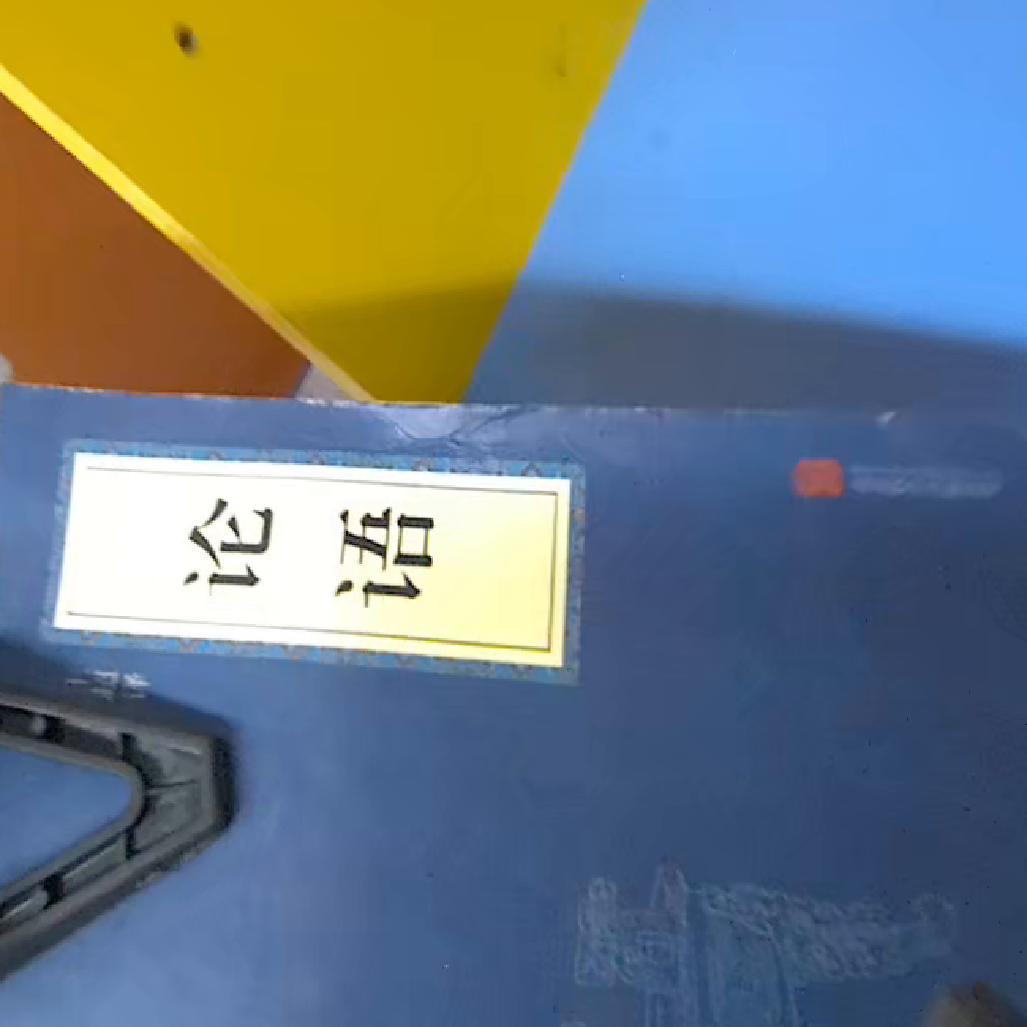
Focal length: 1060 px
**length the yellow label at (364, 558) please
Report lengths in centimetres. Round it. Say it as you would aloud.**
nine centimetres

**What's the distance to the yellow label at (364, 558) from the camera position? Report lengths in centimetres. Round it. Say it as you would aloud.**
eighteen centimetres

